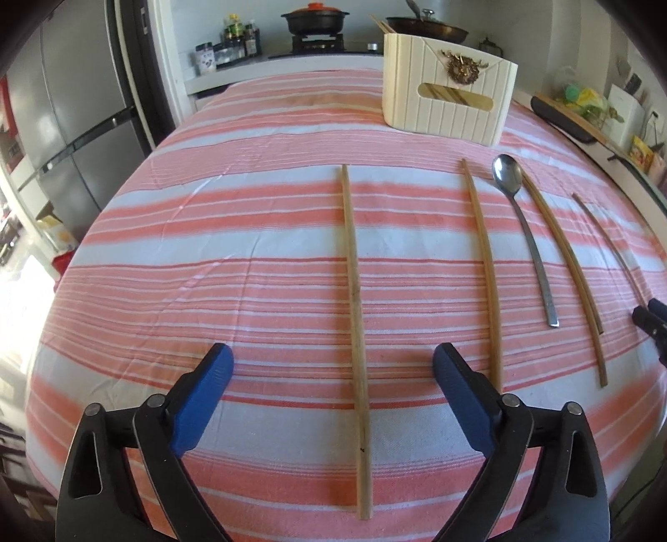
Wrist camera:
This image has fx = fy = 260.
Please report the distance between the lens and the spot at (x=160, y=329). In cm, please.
12.0
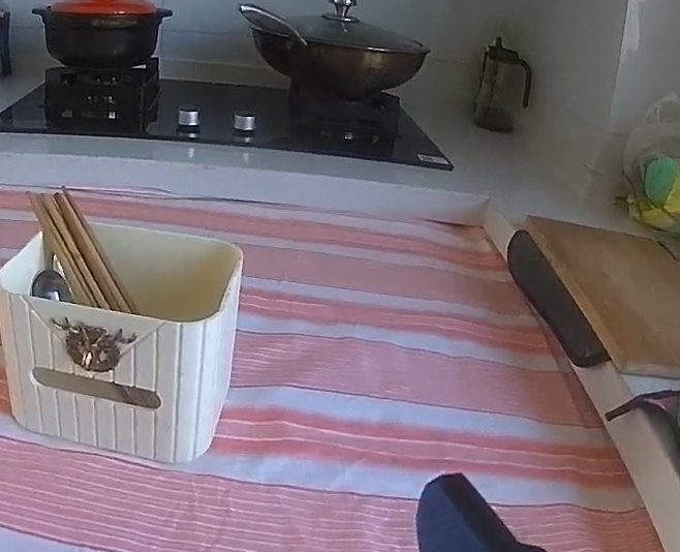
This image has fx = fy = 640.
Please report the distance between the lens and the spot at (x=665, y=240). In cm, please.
88.5
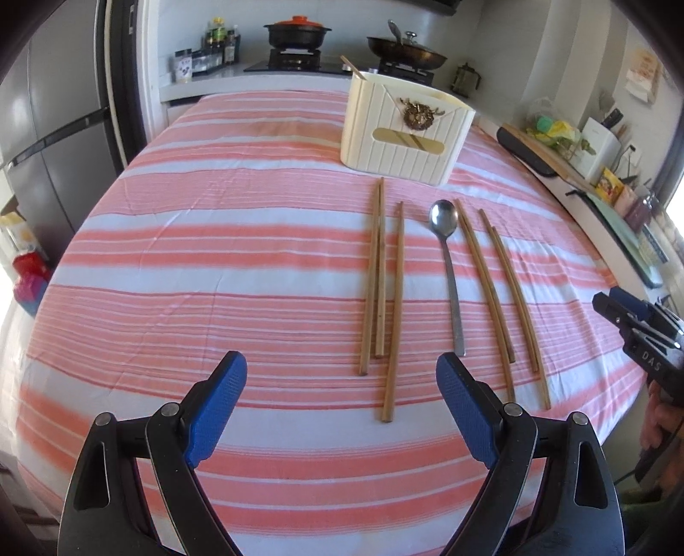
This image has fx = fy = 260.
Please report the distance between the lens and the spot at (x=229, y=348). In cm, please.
16.1
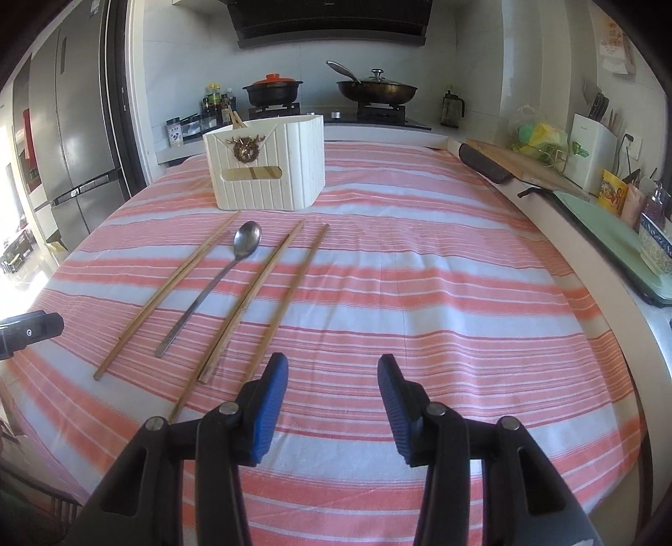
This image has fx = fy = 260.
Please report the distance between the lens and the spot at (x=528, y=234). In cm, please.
30.8
